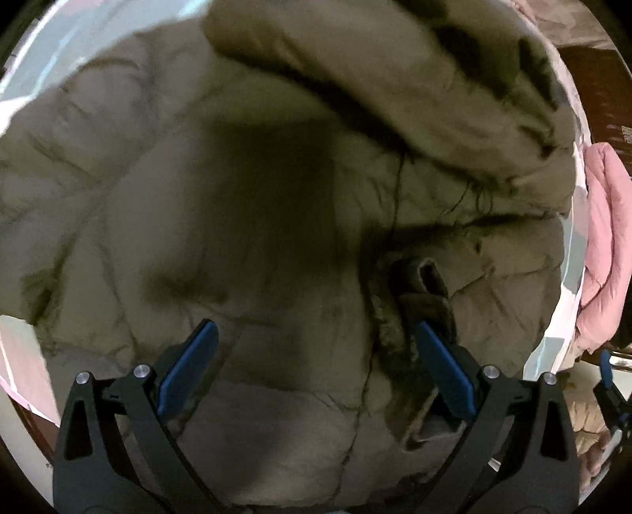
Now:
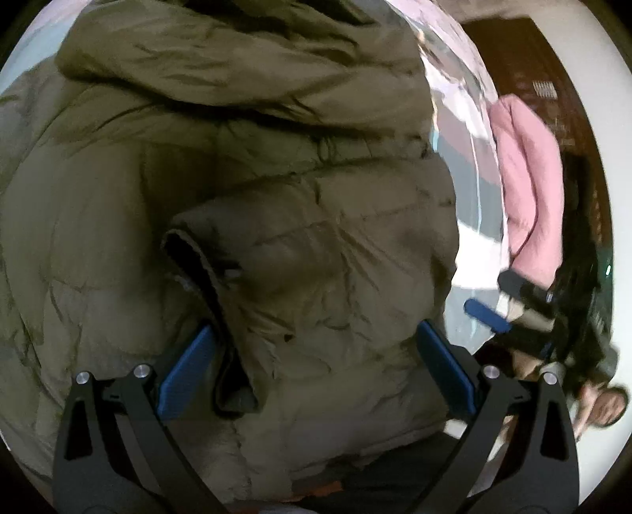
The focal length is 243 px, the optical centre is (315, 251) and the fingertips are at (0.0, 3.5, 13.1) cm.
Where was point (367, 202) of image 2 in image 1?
[511, 263]
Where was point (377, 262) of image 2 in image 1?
[506, 317]
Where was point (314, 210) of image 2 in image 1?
[477, 265]
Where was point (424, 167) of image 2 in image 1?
[550, 231]
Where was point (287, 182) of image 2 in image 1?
[461, 235]
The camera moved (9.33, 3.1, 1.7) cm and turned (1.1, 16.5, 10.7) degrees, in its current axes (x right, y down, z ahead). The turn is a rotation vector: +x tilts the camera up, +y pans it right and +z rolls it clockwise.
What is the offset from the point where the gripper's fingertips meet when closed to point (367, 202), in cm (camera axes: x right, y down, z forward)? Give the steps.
In image 1: (511, 263)
Lens distortion: too large to triangulate
Depth by eye ≈ 22.9 cm
Right of the camera ≈ 5.0 cm
Down from the camera ≈ -4.8 cm
Offset = (right, down, depth) - fingertips = (5.0, -4.8, 22.9) - (0.0, 3.5, 13.1) = (5.0, -8.3, 9.8) cm
Between the fingers? no
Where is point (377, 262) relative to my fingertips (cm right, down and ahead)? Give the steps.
In image 1: (506, 317)
Lens distortion: too large to triangulate
Depth by eye ≈ 22.7 cm
Right of the camera = (x - centre x) · depth / focal length = (377 - 315) · 22.7 / 243 = 5.8 cm
Down from the camera = (y - centre y) · depth / focal length = (262 - 251) · 22.7 / 243 = 1.0 cm
Offset = (right, down, depth) - fingertips = (5.8, 1.0, 22.7) - (0.0, 3.5, 13.1) = (5.8, -2.5, 9.6) cm
Between the fingers? no
